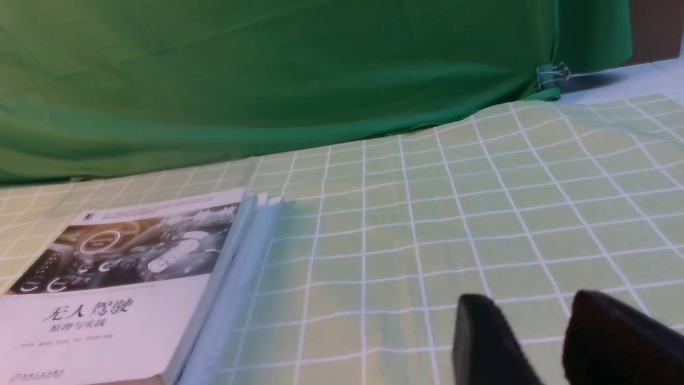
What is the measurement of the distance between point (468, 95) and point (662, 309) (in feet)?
1.117

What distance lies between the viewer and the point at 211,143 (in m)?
0.590

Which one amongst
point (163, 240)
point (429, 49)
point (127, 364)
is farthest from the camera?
point (429, 49)

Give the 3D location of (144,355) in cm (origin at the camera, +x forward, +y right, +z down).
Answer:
(27.3, -11.6, 8.7)

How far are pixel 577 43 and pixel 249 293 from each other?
0.441 m

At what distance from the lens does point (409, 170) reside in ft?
1.524

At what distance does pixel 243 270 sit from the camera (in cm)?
36.4

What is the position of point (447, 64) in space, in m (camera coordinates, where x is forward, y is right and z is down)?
(0.542, 0.106, -0.153)

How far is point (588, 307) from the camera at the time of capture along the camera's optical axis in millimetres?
102

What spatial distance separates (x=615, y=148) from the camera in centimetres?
41.5

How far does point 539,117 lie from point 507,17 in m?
0.117

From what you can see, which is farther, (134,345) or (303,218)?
(303,218)

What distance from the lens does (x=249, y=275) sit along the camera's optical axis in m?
0.367

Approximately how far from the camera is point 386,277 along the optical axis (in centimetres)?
34.4

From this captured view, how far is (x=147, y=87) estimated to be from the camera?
0.571 meters

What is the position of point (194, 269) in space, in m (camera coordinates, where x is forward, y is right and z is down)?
(0.334, -0.108, 0.047)

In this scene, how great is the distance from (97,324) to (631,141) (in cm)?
43.7

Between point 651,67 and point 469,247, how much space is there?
377 mm

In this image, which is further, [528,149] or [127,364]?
[528,149]

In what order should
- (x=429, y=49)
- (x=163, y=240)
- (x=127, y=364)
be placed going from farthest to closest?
(x=429, y=49) > (x=163, y=240) > (x=127, y=364)

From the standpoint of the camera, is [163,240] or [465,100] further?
[465,100]

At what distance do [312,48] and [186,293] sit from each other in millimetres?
325

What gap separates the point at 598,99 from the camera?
0.532 meters
